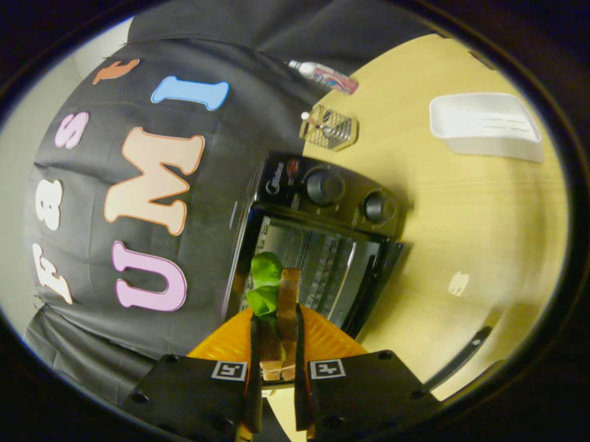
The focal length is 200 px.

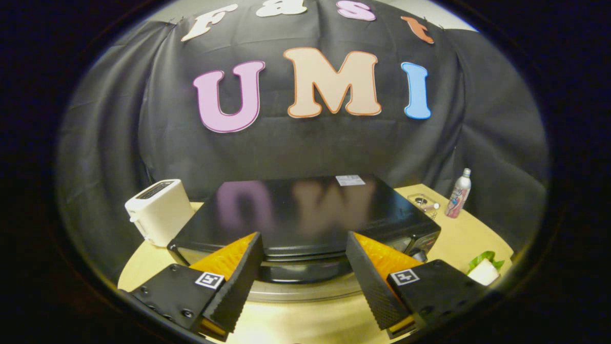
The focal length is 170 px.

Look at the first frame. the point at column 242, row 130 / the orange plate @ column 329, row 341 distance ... 0.72 meters
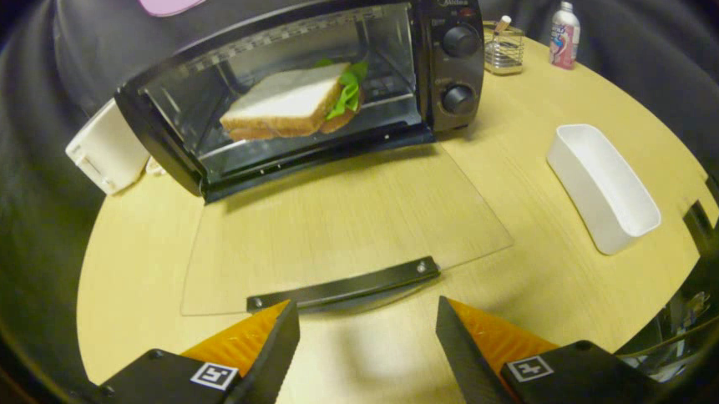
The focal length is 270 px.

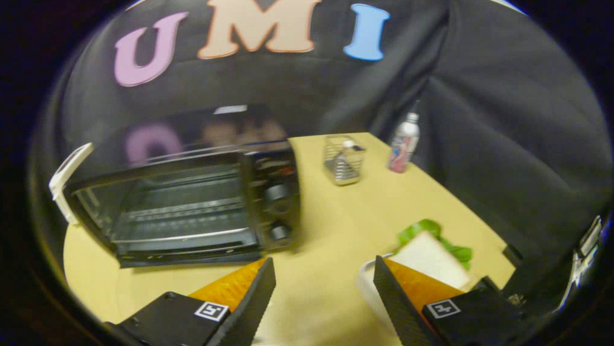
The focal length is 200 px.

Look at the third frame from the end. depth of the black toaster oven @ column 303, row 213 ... 0.21 meters
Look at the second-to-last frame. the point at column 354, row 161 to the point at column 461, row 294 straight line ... 0.20 meters
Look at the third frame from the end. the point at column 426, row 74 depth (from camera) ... 0.51 meters
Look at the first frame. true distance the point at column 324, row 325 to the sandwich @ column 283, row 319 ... 0.03 meters
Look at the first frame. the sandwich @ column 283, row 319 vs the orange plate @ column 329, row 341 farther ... The sandwich
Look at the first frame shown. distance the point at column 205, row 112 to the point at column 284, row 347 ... 0.78 meters
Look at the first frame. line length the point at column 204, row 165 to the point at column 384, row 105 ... 0.56 meters
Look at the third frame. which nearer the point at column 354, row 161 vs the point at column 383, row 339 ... The point at column 383, row 339
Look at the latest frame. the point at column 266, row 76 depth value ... 0.57 meters
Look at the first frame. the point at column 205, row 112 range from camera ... 0.57 meters
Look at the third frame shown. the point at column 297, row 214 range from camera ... 0.27 meters
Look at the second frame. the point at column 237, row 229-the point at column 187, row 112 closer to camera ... The point at column 237, row 229
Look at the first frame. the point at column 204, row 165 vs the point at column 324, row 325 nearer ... The point at column 324, row 325
